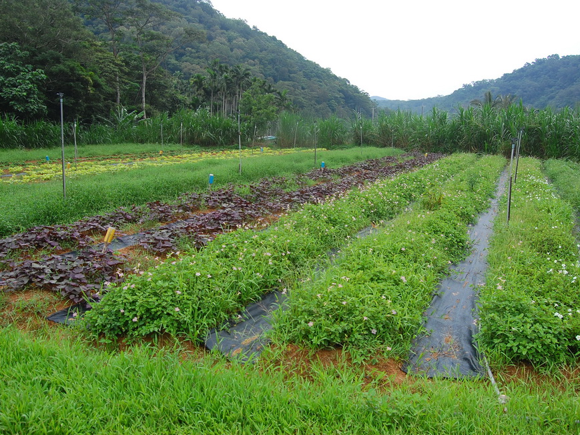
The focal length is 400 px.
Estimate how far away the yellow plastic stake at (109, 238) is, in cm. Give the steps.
Endpoints: (112, 227), (102, 252)
Real span ~ 29.9 cm
Span in the image = sqrt((112 - 102)**2 + (252 - 227)**2) = 27 px
Depth = focal length * real span / span in the image = 400 * 29.9 / 27 = 443.0 cm
